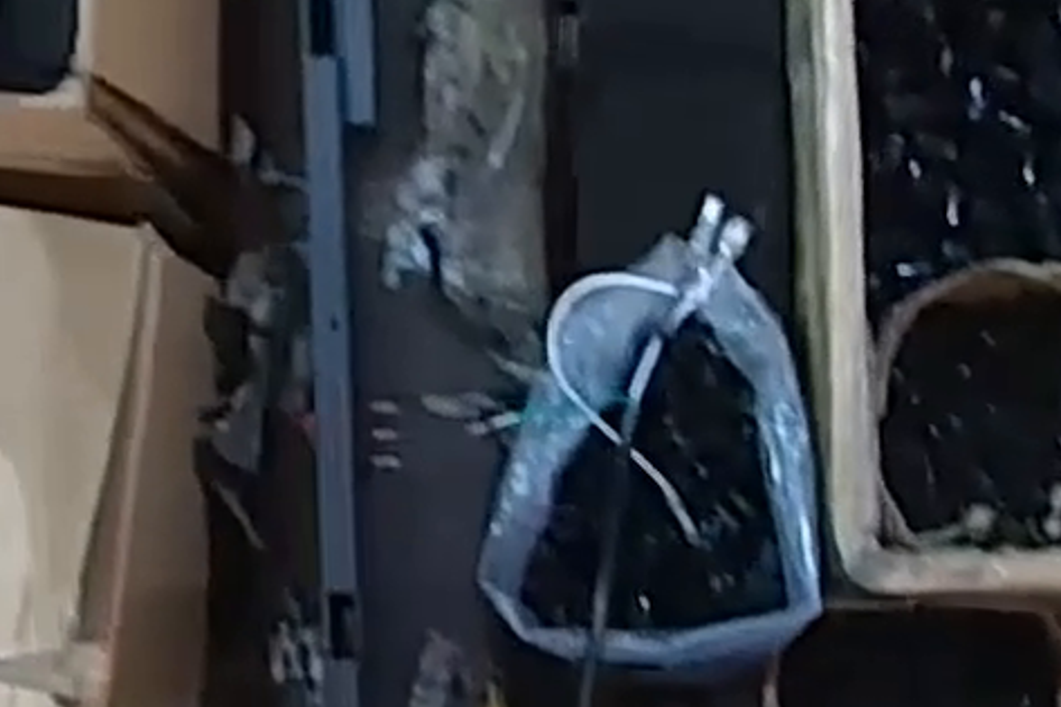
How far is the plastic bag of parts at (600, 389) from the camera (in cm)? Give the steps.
Endpoints: (709, 200), (709, 673)
Real span ≈ 20.0 cm
Span in pixels = 673 − 200 = 473 px
Focal length ≈ 1600 px
Depth = focal length × real span ÷ span in pixels = 1600 × 20.0 ÷ 473 = 67.7 cm
